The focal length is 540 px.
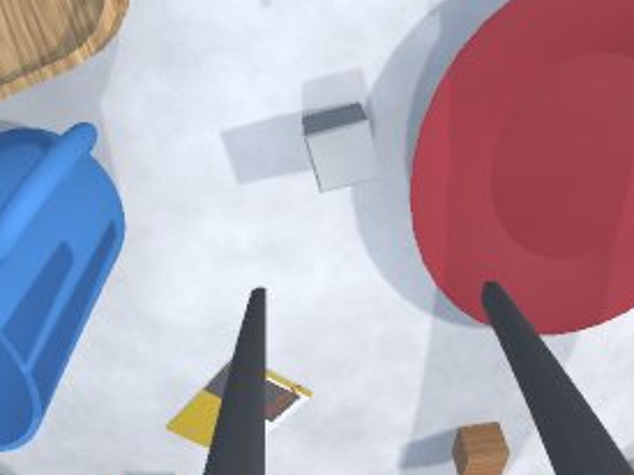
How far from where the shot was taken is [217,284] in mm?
267

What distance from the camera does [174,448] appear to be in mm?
336

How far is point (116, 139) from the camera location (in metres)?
0.224

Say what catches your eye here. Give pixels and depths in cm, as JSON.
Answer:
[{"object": "cube", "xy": [340, 146], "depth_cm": 20.5}, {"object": "plate", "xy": [577, 148], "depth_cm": 23.4}, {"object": "card", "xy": [208, 397], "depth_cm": 30.8}, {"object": "mug", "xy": [12, 296], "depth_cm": 14.6}]

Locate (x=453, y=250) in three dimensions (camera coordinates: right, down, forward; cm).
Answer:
(6.4, 0.7, 24.7)

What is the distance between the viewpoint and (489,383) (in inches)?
12.46

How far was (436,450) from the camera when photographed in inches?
13.72

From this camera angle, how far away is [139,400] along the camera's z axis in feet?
1.017

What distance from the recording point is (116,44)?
203 millimetres

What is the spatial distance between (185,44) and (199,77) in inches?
0.59

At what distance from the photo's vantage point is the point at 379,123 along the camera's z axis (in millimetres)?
227

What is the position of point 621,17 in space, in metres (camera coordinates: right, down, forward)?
(0.135, -0.091, 0.196)
